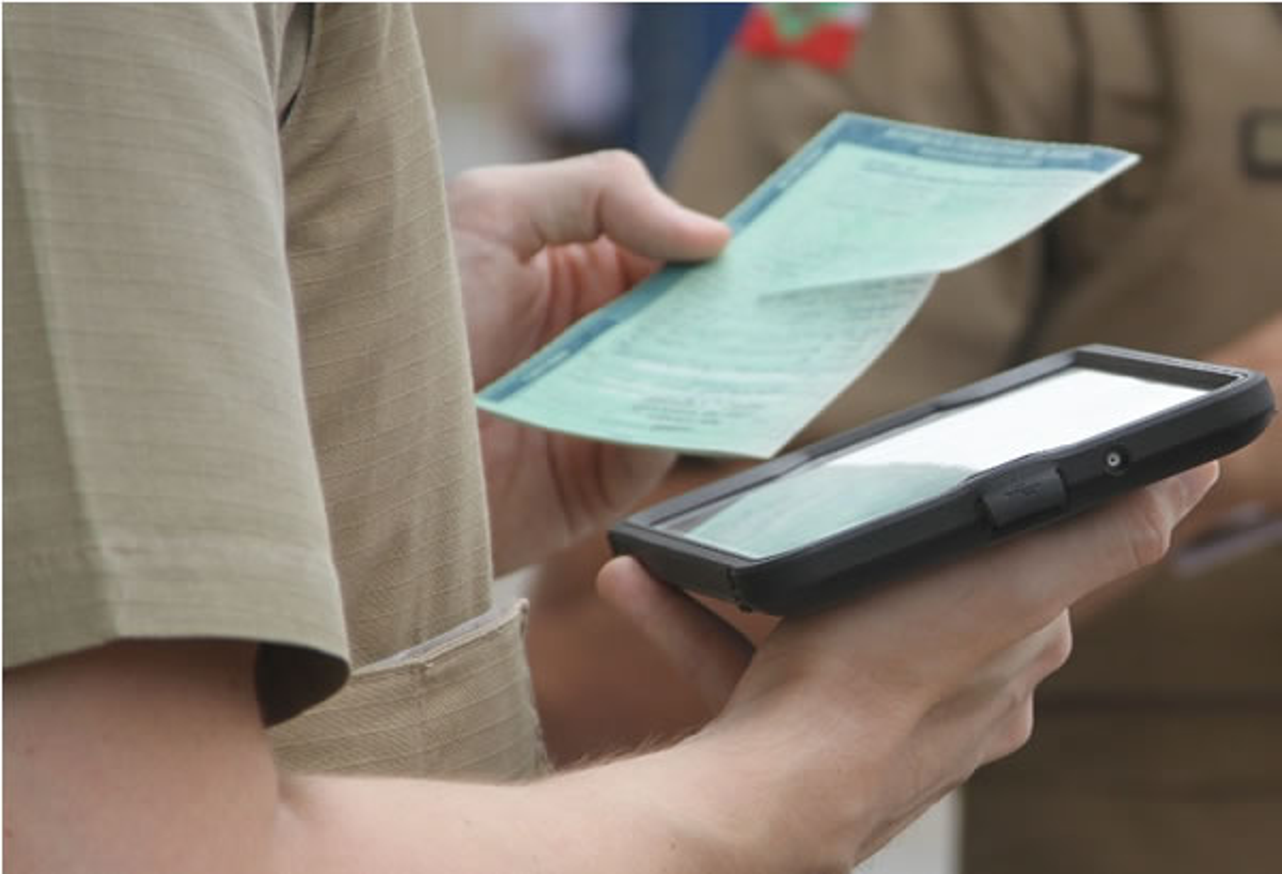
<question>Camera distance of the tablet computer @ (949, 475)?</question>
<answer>33.5 inches.</answer>
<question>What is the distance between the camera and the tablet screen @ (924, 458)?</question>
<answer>34.7 inches.</answer>
